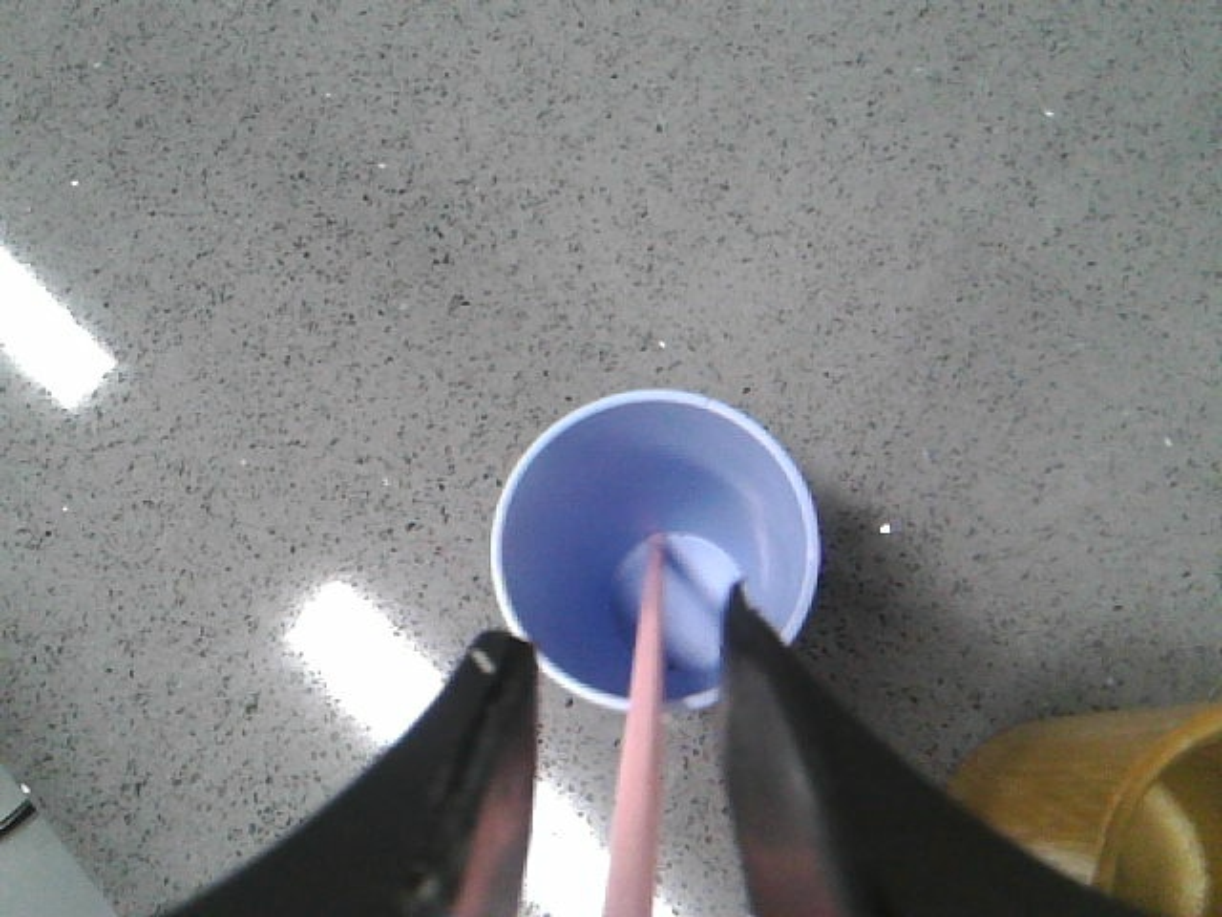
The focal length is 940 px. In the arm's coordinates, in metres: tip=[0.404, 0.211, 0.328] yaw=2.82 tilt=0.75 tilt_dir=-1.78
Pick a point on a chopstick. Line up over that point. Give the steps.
Chopstick: at (638, 791)
Spot straight below the gripper: (666, 735)
Offset right in the image: about -0.005 m
Offset up in the image: about -0.010 m
Image right, in the arm's axes = (cos(yaw), sin(yaw)) = (cos(2.82), sin(2.82)) = (-0.949, 0.316)
Image up, in the arm's axes = (-sin(yaw), cos(yaw)) = (-0.316, -0.949)
Move = offset right * image right + offset up * image up = -0.005 * (-0.949, 0.316) + (-0.010) * (-0.316, -0.949) = (0.008, 0.008) m
Goal = tip + move = (0.404, 0.211) + (0.008, 0.008) = (0.412, 0.219) m
Length of the move = sqrt(0.008^2 + 0.008^2) = 0.011 m
Lined up before the move (within 0.02 m)? 0.011 < 0.02, so yes
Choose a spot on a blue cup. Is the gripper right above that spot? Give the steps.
Blue cup: at (676, 467)
Spot straight below the gripper: (666, 735)
Offset right in the image: about 0.001 m
Offset up in the image: about 0.078 m
Image right, in the arm's axes = (cos(yaw), sin(yaw)) = (cos(2.82), sin(2.82)) = (-0.949, 0.316)
Image up, in the arm's axes = (-sin(yaw), cos(yaw)) = (-0.316, -0.949)
Move = offset right * image right + offset up * image up = 0.001 * (-0.949, 0.316) + 0.078 * (-0.316, -0.949) = (-0.026, -0.074) m
Goal = tip + move = (0.404, 0.211) + (-0.026, -0.074) = (0.378, 0.137) m
Length of the move = sqrt((-0.026)^2 + (-0.074)^2) = 0.078 m
Lined up (within 0.02 m)? 0.078 >= 0.02, so no
